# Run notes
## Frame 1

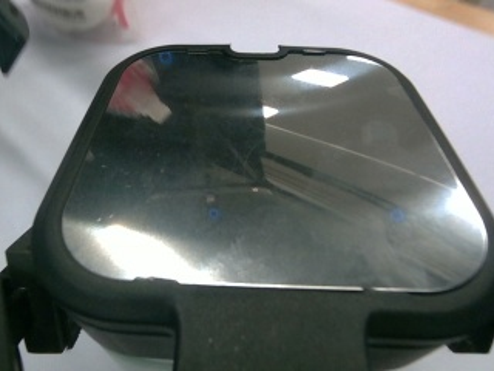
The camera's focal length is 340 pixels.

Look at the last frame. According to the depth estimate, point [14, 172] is 0.170 meters from the camera.
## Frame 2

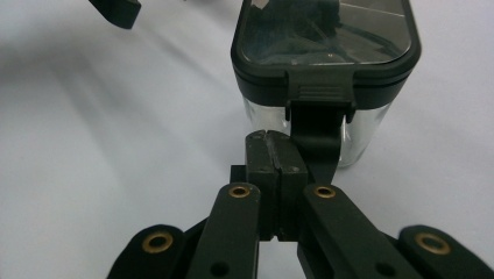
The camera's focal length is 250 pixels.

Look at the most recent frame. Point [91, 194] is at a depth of 0.181 meters.
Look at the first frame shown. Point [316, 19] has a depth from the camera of 0.276 meters.
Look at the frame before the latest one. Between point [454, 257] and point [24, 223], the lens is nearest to point [454, 257].
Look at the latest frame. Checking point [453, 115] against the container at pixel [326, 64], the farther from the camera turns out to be point [453, 115].
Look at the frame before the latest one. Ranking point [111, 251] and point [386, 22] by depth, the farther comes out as point [386, 22].
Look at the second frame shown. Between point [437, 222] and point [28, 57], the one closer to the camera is point [437, 222].
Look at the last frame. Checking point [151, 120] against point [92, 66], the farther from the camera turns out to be point [92, 66].
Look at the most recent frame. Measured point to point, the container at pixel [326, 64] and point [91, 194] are 0.180 meters apart.
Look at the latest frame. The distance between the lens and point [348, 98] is 0.091 meters.
